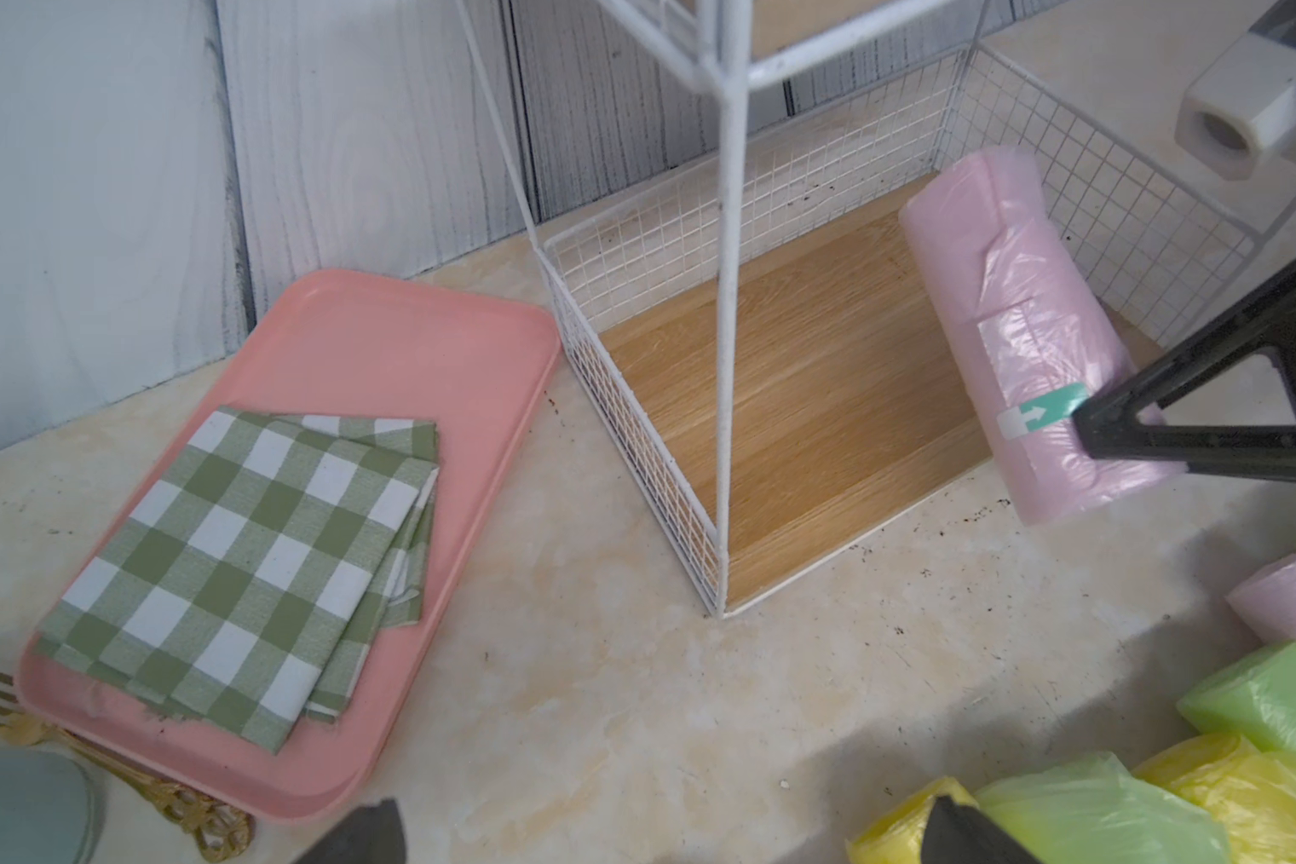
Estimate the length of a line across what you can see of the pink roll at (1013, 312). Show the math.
Actual size ≈ 13.1 cm
Opposite edges: (944, 171), (1107, 501)
Apparent size = √((1107 - 944)² + (501 - 171)²) = 368 px
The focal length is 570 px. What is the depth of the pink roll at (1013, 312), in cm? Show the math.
Distance = focal length × actual size / apparent size = 570 × 13.1 / 368 = 20.3 cm
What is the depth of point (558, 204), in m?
0.452
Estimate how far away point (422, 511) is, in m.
0.324
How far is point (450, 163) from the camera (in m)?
0.400
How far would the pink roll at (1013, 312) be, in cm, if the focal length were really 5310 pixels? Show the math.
Distance = focal length × actual size / apparent size = 5310 × 13.1 / 368 = 189.0 cm
